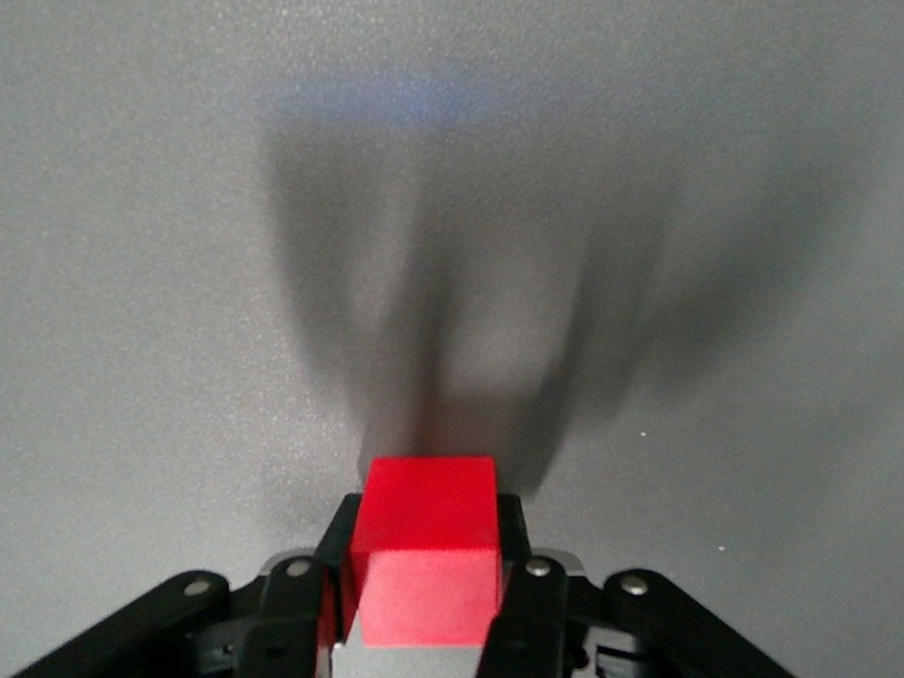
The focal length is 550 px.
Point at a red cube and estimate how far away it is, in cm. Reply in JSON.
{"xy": [425, 543], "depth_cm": 12.8}
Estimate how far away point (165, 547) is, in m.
0.175
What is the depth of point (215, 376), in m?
0.148
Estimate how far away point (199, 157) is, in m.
0.123
